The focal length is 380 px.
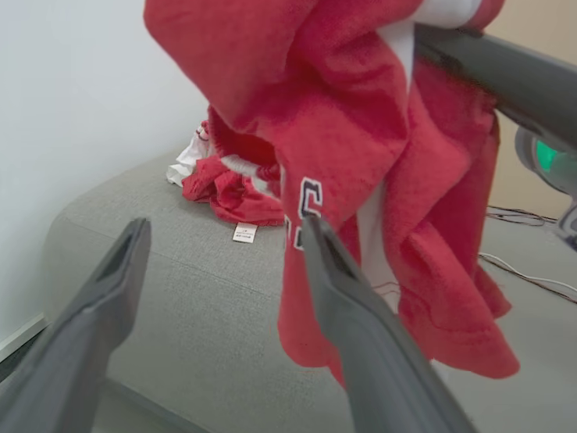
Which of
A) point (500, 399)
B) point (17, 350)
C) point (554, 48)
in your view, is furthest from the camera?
point (554, 48)

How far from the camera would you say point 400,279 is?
0.17 m

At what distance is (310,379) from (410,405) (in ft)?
1.19

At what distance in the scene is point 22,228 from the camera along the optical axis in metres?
0.55

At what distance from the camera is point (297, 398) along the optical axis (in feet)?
1.35

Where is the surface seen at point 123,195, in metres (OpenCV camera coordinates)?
(-0.235, -0.031, 0.520)

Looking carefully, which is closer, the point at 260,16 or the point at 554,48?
the point at 260,16

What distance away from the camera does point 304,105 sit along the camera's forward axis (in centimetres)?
14.6

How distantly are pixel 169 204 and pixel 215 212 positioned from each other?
0.242 feet

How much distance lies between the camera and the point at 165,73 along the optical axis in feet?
2.69

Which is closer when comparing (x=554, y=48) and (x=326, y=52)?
(x=326, y=52)

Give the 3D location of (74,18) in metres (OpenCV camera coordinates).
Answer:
(-0.336, -0.317, 0.552)

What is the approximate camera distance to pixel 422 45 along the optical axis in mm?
165

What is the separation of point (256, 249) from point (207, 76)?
0.34 metres

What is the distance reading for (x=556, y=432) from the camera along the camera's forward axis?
698 millimetres

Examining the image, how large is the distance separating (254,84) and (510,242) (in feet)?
4.32

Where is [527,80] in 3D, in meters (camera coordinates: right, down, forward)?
(0.090, -0.051, 0.158)

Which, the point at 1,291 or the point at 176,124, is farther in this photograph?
the point at 176,124

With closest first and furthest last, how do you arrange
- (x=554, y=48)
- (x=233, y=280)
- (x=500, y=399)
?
(x=233, y=280) < (x=500, y=399) < (x=554, y=48)

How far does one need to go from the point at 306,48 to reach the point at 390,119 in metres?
0.04

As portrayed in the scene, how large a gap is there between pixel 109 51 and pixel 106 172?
0.747 feet

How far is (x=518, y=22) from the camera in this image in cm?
120.7

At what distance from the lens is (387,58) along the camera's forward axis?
0.460 ft
